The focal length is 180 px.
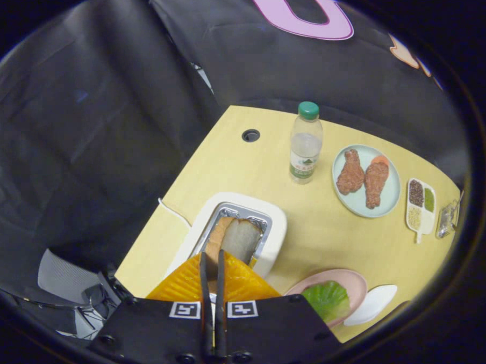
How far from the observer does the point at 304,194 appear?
41.6 cm

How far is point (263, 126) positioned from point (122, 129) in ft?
1.622

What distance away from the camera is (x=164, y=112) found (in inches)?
23.76

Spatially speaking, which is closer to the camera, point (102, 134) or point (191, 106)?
point (102, 134)

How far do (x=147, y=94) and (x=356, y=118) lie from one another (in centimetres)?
80.4

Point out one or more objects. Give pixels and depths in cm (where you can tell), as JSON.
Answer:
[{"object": "greens", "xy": [325, 300]}, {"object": "bread", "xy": [237, 237]}, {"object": "small dish", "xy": [374, 305]}, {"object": "pink plate", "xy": [349, 279]}, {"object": "bottle", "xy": [306, 143], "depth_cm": 28.8}, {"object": "divided tray", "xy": [421, 206]}]

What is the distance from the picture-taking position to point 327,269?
0.303 m

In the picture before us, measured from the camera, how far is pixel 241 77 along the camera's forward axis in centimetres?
59.4

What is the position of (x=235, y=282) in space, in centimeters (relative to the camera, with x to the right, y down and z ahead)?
(-0.2, 7.1, 9.2)

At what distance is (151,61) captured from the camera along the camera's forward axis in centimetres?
42.6

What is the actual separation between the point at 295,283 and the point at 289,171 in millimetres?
315

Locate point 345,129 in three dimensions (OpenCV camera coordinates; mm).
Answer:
(346, -195, 490)

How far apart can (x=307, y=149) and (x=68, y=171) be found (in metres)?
0.670

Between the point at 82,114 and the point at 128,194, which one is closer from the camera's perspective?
the point at 82,114

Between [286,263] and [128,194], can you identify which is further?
[128,194]

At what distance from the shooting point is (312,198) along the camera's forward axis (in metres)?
0.404

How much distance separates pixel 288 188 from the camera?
1.423ft

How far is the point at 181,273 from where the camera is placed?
97 mm
